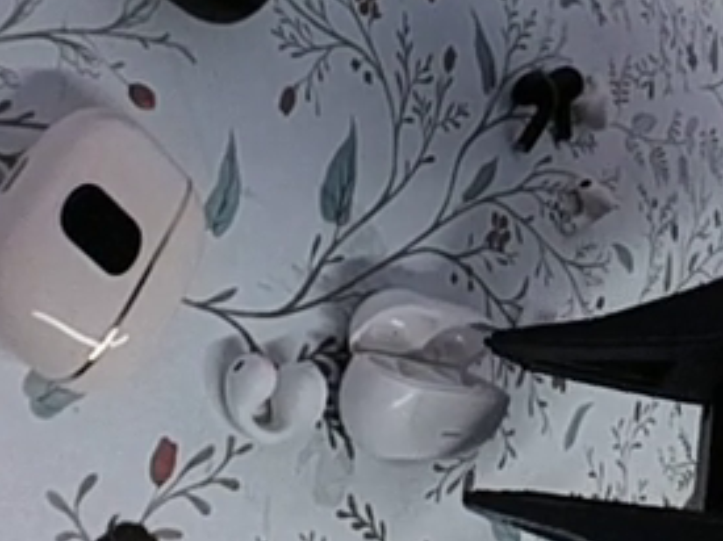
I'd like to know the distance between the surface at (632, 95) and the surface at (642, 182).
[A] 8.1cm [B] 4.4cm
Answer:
[B] 4.4cm
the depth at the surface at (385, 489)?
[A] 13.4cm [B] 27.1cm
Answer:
[B] 27.1cm
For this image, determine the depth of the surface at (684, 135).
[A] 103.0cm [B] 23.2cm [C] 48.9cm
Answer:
[C] 48.9cm
